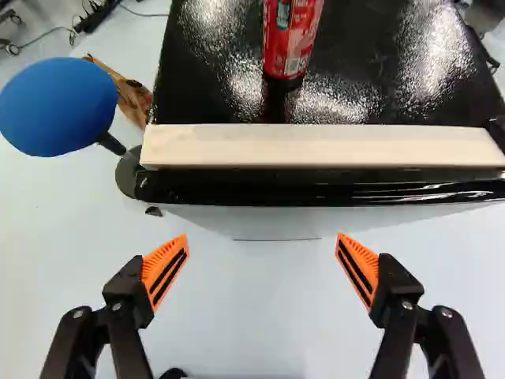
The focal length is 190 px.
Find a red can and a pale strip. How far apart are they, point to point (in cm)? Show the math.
Red can: at (293, 39), depth ≈ 19.1 cm
Pale strip: at (323, 146), depth ≈ 21.1 cm
Difference across the image ≈ 11.1 cm
Depth difference = 21.1 − 19.1 = 2.0 cm
Straight-line distance = √(difference across the image² + depth difference²) = √(11.1² + 2.0²) = 11.3 cm
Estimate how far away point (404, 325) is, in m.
0.094
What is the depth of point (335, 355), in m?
0.840
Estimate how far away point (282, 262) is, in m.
0.944
